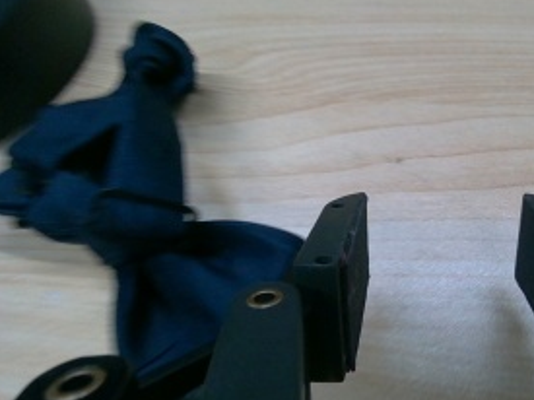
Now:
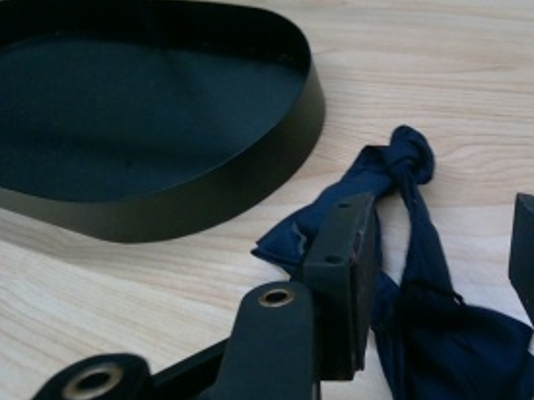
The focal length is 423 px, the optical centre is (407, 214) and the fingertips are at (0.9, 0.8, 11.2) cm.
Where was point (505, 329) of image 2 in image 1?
[261, 240]
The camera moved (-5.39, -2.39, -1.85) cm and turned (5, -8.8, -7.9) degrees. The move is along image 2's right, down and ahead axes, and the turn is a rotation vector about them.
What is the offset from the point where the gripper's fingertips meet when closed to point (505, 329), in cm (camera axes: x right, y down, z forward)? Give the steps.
In image 1: (261, 240)
Lens distortion: small
Corrected for the turn = (261, 240) rotated by (-5, 8.8, 7.9) degrees = (325, 260)
Disparity in x = 325 - 505 = -180 px
Pixels from centre = 325 - 407 = -82 px
Depth = (focal length * move right - pixels from centre * move ahead) / disparity = (423 * (-5.39) - (-82) * (-1.85)) / (-180) = (-2279.97 - 151.7) / (-180) = -2431.67 / (-180) = 13.5 cm
Right of the camera = (x - centre x) * depth / focal length = (505 - 407) * 13.5 / 423 = 3.1 cm
Down from the camera = (y - centre y) * depth / focal length = (329 - 214) * 13.5 / 423 = 3.7 cm
From the fingertips = (right, down, depth) - fingertips = (3.1, 3.7, 13.5) - (0.9, 0.8, 11.2) = (2.2, 2.9, 2.3) cm
Between the fingers? no
